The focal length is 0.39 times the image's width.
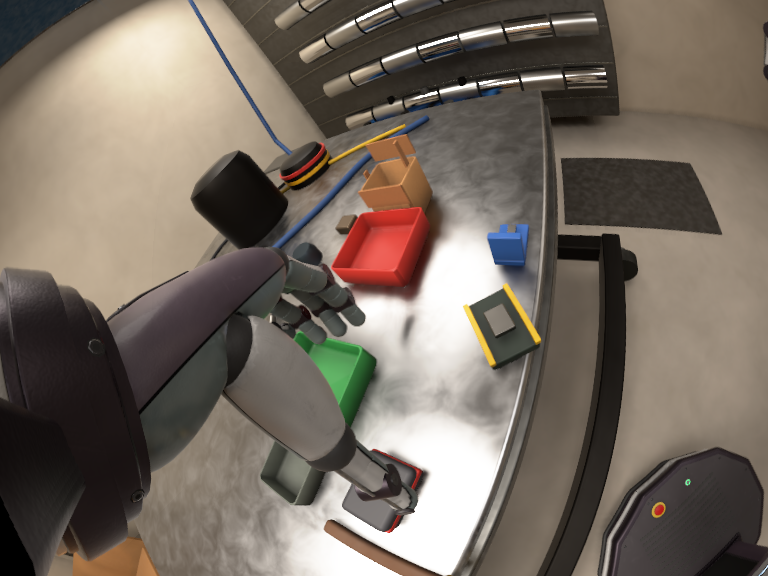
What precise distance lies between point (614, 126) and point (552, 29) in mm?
966

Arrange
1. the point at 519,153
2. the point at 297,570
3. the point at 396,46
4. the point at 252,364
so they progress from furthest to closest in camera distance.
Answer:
1. the point at 396,46
2. the point at 519,153
3. the point at 297,570
4. the point at 252,364

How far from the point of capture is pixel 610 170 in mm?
1381

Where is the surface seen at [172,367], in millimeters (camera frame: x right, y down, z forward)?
(-46, 17, 51)

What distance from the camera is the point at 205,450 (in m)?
0.505

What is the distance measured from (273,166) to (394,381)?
1.363 m

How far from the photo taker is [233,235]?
0.880m

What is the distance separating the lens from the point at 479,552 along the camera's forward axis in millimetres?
258

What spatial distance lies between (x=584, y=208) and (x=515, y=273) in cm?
137.6

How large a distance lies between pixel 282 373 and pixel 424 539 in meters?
0.343

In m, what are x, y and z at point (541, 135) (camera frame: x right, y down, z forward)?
(0.375, -0.364, 0.571)

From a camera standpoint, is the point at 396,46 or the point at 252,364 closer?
the point at 252,364

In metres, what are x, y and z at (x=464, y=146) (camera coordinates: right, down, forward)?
(0.206, -0.362, 0.678)

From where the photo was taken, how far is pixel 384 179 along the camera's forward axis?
2.061 feet

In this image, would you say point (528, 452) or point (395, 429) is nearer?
point (395, 429)

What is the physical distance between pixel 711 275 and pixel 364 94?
2615 mm

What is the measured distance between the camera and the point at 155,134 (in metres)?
1.365

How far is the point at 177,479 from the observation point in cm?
49.1

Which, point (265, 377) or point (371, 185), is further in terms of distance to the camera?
point (371, 185)

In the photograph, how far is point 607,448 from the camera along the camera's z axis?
56.8cm

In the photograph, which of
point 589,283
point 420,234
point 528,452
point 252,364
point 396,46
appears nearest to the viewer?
point 252,364

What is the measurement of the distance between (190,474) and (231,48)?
2787 millimetres

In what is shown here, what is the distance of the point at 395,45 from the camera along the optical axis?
158.4 cm
